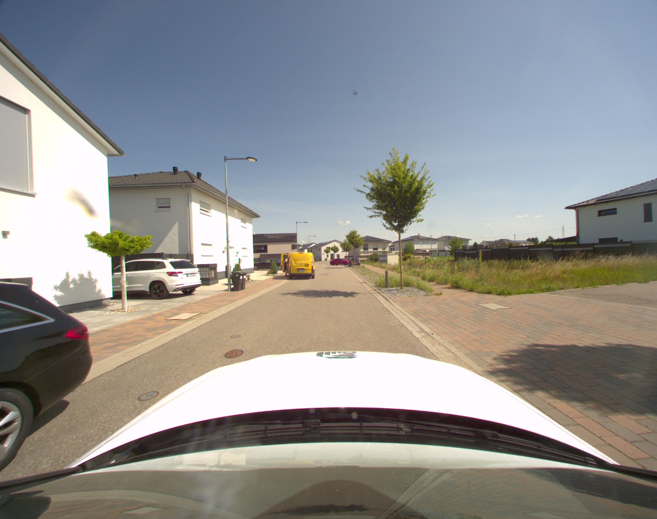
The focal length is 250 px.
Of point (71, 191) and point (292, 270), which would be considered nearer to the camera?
point (71, 191)

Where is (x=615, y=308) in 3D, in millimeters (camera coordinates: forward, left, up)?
(5995, -6892, -1201)

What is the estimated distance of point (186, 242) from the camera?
14503mm

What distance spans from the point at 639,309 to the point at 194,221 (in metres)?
18.2

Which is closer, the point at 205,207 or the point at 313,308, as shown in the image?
the point at 313,308

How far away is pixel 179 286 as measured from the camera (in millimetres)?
9637

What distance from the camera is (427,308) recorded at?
7143mm

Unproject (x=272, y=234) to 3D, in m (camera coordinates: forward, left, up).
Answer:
(75.43, 18.52, 7.27)

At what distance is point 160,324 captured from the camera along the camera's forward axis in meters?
5.92

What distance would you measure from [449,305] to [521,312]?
1764 mm

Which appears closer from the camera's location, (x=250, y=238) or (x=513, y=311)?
(x=513, y=311)

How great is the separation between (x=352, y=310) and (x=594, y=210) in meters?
34.7

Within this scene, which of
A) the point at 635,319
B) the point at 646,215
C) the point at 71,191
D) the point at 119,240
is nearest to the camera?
the point at 635,319

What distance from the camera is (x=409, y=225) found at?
10.4 meters

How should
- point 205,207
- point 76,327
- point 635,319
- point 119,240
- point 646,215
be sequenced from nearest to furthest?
1. point 76,327
2. point 635,319
3. point 119,240
4. point 205,207
5. point 646,215

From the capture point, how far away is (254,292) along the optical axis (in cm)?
1114

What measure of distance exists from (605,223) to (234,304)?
36900mm

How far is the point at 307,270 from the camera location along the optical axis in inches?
711

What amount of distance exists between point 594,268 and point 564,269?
2058 mm

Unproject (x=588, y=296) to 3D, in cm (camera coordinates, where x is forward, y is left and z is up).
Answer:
(750, -779, -115)

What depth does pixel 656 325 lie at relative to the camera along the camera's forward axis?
4.53m

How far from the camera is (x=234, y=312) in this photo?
722 cm

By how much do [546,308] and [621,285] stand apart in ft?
19.2
